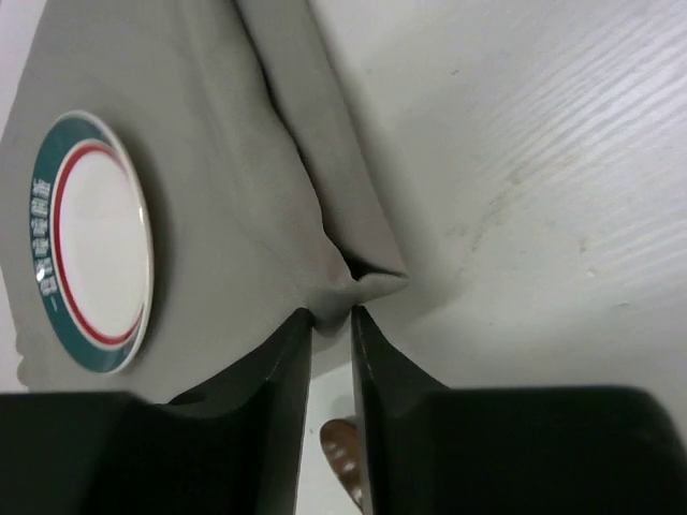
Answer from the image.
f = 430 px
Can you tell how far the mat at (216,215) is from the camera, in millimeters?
242
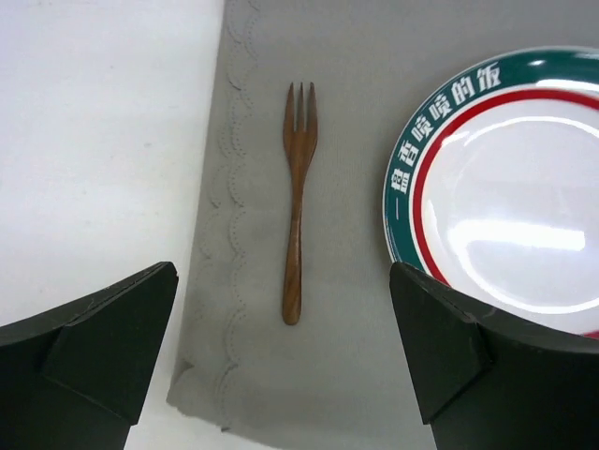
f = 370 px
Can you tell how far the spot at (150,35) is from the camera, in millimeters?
288
